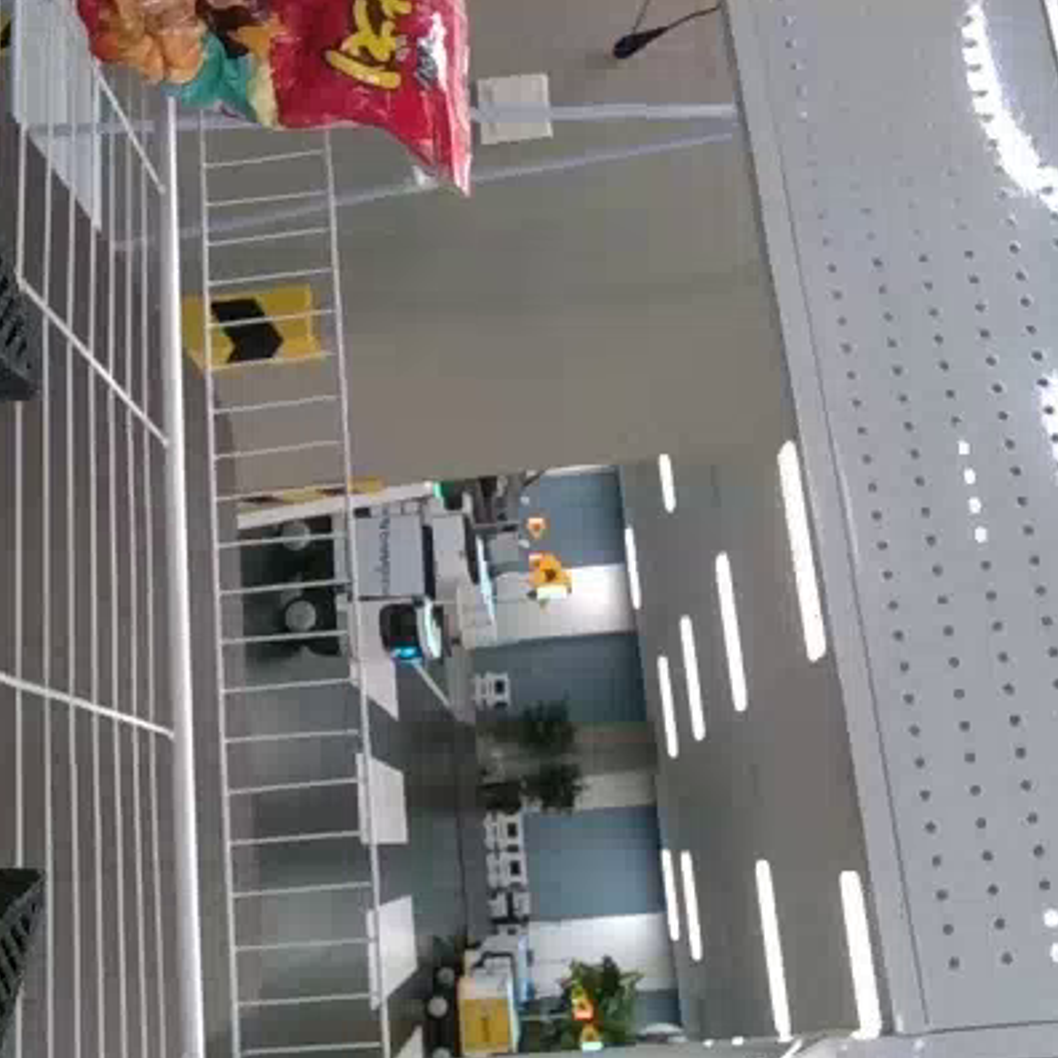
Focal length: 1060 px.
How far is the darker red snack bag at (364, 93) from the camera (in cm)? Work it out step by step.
Physical size ≈ 11.1 cm
Edges: (276, 93), (466, 93)
Size in pixels = 466 - 276 = 190 px
Depth = focal length * physical size / size in pixels = 1060 * 11.1 / 190 = 61.9 cm
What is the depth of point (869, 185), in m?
0.589
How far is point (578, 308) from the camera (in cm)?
172.9
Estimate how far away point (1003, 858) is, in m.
0.511
